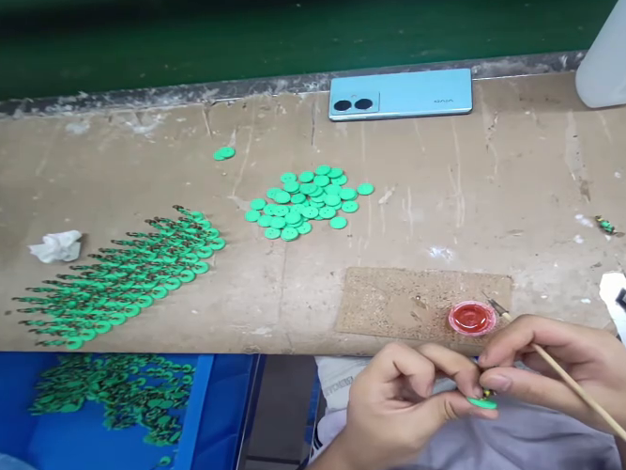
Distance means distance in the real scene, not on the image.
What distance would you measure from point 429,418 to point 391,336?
111mm

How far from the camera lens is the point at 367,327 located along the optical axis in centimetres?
26.8

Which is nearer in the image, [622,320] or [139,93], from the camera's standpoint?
[622,320]

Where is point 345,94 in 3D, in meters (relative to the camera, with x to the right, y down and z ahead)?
(0.043, -0.210, 0.386)

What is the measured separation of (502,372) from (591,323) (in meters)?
0.16

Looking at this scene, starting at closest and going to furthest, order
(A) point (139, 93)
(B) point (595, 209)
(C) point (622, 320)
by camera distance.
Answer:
(C) point (622, 320) → (B) point (595, 209) → (A) point (139, 93)

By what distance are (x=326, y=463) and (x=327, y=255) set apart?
0.23 meters

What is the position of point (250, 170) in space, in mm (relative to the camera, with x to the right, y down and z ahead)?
(-64, -93, 397)

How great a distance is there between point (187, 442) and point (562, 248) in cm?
54.4

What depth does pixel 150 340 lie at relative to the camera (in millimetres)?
352

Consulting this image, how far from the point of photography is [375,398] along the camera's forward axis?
0.16 metres

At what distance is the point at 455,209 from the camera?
0.29 meters

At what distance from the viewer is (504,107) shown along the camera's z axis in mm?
319

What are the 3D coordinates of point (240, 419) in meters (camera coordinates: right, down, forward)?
(-0.121, 0.401, 0.485)

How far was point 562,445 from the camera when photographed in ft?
0.68

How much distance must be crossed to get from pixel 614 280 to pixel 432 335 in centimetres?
18.5

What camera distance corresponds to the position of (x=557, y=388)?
0.12 meters

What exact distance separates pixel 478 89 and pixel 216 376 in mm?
595

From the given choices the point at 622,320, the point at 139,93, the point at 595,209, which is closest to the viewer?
the point at 622,320

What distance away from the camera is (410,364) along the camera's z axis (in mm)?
152

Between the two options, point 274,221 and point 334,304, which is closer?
point 334,304

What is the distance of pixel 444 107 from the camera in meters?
0.34
